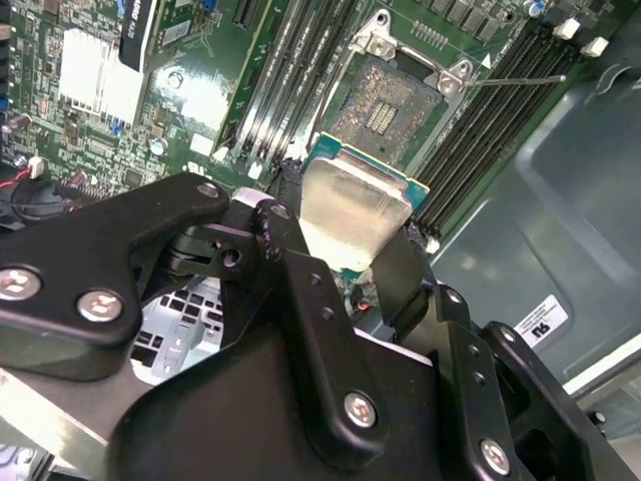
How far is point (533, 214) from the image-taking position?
0.227 metres

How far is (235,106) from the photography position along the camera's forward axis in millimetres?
219

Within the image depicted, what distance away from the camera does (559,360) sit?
174 millimetres

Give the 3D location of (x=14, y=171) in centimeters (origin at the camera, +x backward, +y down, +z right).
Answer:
(-27.1, -4.6, -21.0)

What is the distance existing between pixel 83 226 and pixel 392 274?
101mm

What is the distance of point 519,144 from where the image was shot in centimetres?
25.4

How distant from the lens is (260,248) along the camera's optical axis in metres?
0.101

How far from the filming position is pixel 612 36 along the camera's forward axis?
0.717ft

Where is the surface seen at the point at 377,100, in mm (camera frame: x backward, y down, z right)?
(-238, -83, 35)

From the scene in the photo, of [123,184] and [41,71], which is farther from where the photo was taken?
[123,184]

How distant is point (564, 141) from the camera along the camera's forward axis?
0.753ft

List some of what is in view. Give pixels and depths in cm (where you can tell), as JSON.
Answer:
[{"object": "cpu", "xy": [353, 208], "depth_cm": 14.5}, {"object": "thin wire lever", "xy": [521, 80]}]

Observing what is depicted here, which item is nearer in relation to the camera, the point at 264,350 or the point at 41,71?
the point at 264,350

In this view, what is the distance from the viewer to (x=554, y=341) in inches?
7.23

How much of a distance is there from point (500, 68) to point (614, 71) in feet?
0.186

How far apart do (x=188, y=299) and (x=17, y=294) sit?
0.965 feet

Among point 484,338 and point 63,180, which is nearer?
point 484,338

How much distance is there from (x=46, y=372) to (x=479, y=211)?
0.268 m
